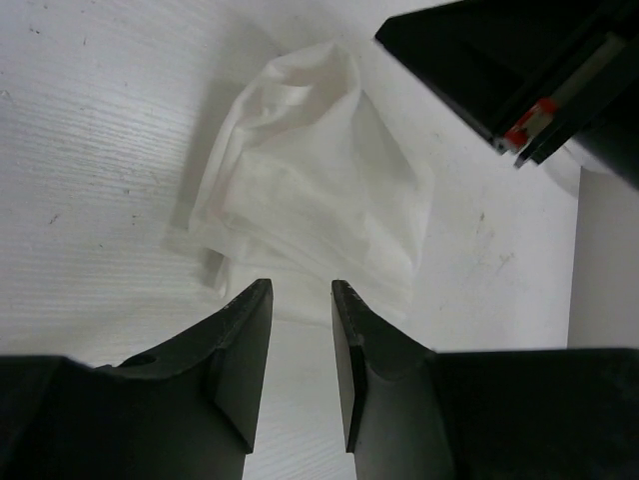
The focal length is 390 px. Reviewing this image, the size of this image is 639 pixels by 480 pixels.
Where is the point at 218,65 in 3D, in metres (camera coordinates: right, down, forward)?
(-0.046, -0.088, 0.190)

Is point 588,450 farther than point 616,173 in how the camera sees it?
No

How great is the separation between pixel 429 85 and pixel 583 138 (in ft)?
0.226

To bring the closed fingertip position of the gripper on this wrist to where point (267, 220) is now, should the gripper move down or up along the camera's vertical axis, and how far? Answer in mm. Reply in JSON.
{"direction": "up", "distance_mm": 30}

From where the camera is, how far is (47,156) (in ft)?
0.474

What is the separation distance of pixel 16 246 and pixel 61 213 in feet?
0.062

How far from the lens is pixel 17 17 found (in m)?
0.137

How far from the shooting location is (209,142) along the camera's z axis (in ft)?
0.621

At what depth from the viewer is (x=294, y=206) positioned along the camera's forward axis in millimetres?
227

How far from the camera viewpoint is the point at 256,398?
12.2 centimetres

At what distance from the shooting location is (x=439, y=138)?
0.336 metres

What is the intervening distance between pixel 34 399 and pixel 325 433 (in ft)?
0.827

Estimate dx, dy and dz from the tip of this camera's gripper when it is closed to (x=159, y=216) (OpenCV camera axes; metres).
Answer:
(-0.064, -0.030, 0.025)

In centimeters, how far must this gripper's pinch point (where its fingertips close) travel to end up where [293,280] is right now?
8.0

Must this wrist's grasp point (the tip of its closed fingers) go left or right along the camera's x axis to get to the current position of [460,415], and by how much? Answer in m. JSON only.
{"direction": "right", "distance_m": 0.017}

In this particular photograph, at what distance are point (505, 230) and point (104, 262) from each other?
0.423m

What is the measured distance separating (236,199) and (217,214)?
13mm

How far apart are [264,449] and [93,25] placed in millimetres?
223

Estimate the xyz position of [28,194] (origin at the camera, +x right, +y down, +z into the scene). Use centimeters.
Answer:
(-10.4, -1.9, 14.1)

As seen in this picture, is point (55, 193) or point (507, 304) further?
point (507, 304)

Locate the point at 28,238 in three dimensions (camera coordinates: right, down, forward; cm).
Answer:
(-10.5, -0.3, 14.2)

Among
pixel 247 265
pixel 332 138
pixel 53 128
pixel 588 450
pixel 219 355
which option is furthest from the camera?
pixel 332 138

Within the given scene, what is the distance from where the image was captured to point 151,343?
6.88 inches

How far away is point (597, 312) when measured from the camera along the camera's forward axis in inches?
26.54

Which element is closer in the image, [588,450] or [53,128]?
[588,450]

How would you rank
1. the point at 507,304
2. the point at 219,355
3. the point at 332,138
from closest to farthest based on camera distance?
the point at 219,355, the point at 332,138, the point at 507,304

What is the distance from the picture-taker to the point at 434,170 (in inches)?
13.12
